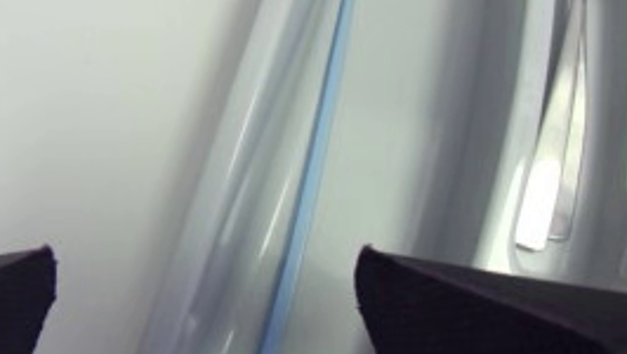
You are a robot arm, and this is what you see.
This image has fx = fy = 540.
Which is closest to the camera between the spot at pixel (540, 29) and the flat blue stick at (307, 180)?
The spot at pixel (540, 29)
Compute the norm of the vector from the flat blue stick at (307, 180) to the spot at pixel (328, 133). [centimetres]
About 2.0 cm
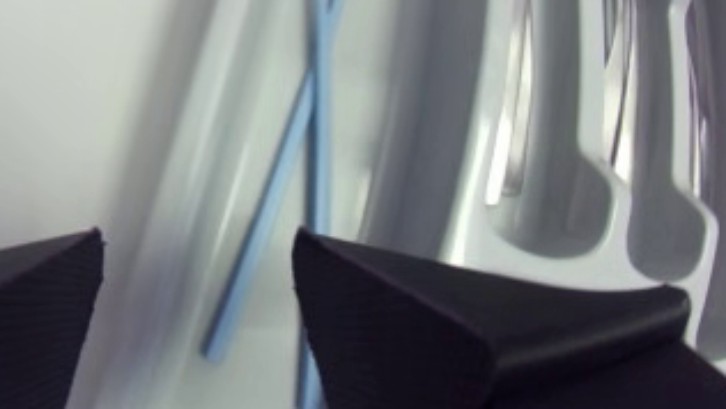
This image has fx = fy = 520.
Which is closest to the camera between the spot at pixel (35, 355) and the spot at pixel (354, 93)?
The spot at pixel (35, 355)
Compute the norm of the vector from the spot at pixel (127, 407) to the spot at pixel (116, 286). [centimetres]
About 5.1 cm
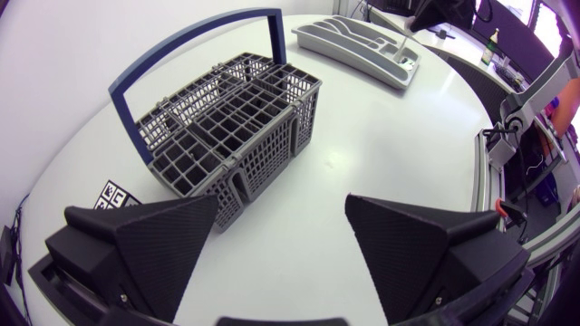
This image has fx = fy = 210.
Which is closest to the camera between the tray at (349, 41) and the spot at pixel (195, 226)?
The spot at pixel (195, 226)
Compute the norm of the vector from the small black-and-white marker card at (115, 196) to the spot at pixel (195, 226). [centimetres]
About 24.1 cm
